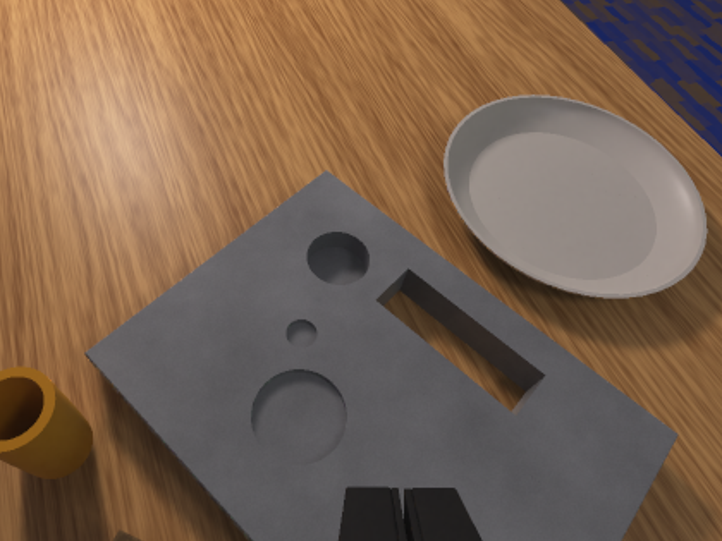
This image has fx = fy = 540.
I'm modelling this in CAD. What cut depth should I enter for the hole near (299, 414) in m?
~0.004m.

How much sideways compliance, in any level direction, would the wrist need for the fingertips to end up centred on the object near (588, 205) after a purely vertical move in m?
~0.240m.

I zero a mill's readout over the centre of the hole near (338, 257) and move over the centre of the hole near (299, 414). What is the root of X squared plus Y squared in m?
~0.082m.

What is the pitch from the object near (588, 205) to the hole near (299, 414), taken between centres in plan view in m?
~0.213m.

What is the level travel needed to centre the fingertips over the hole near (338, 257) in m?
~0.131m.

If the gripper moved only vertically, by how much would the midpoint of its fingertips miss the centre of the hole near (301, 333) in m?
~0.090m.

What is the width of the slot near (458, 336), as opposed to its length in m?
~0.026m.

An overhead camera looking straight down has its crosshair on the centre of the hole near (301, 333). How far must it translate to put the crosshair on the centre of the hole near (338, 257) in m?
~0.046m.

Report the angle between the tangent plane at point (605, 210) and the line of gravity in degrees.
~90°.

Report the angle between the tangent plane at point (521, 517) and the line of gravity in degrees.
~90°.

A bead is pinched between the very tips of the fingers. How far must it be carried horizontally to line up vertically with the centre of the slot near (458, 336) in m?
~0.106m.

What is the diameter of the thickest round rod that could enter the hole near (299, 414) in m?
~0.040m.

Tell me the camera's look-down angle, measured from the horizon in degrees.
~57°.

